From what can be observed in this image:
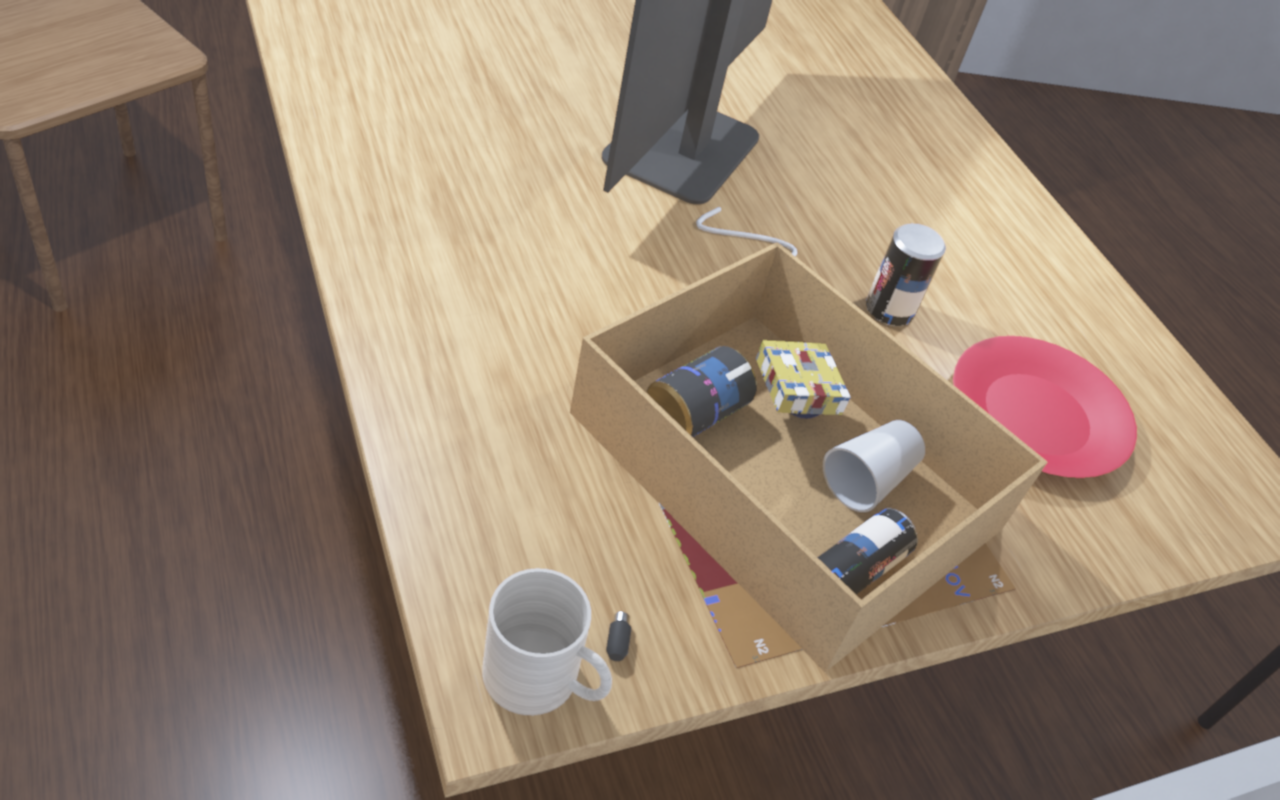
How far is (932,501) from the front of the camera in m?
1.288

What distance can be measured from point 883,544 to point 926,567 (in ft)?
0.198

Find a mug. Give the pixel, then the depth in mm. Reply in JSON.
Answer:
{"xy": [539, 627], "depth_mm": 1092}

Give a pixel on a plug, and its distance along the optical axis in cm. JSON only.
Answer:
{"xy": [619, 636], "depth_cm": 108.8}

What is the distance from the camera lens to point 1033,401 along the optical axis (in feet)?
4.667

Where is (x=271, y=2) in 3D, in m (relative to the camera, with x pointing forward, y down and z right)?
(1.749, -0.604, -0.560)

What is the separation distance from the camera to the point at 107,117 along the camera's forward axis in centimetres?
284.6

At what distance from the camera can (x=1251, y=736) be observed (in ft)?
7.135

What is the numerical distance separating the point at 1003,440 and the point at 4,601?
5.464 feet

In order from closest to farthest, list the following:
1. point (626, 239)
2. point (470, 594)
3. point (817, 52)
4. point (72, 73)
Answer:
point (470, 594) < point (626, 239) < point (817, 52) < point (72, 73)

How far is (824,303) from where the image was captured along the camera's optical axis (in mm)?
1340

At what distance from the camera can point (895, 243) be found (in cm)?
140.5

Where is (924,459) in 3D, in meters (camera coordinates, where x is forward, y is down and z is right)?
(1.322, 0.068, 0.327)

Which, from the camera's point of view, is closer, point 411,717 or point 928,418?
point 928,418

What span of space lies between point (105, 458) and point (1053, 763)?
1840 mm

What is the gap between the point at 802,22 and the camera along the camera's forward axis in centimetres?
196.9

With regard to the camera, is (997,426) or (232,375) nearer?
(997,426)

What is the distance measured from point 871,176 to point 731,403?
59.0cm

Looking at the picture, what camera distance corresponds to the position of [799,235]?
1575 mm
